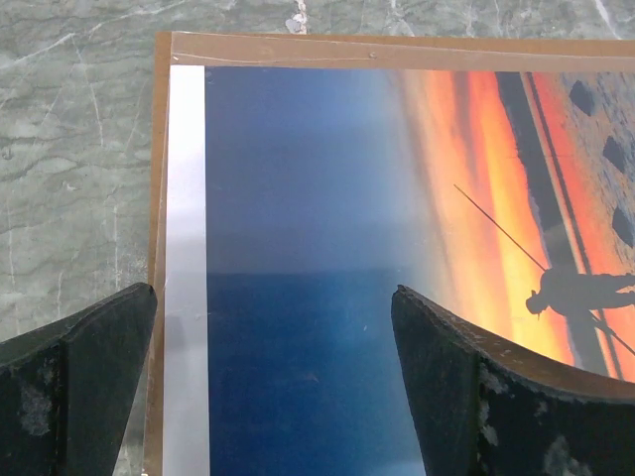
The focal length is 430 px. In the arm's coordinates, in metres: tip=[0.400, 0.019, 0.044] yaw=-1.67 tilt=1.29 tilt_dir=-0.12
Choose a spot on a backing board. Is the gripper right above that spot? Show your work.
Backing board: pixel (425, 53)
Going straight down, the gripper lands at: (268, 310)
Offset right in the picture ≈ 0.080 m
Offset up in the picture ≈ 0.142 m
Picture right, in the arm's axes = (cos(yaw), sin(yaw)) = (cos(-1.67), sin(-1.67)) = (-0.099, -0.995)
Picture up, in the arm's axes = (-sin(yaw), cos(yaw)) = (0.995, -0.099)
Move = offset right * picture right + offset up * picture up = 0.080 * (-0.099, -0.995) + 0.142 * (0.995, -0.099) = (0.133, -0.094) m
New position = tip + move = (0.400, 0.019) + (0.133, -0.094) = (0.533, -0.075) m
Distance to move = sqrt(0.133^2 + (-0.094)^2) = 0.163 m
Lined up (within 0.02 m)? 0.163 >= 0.02, so no
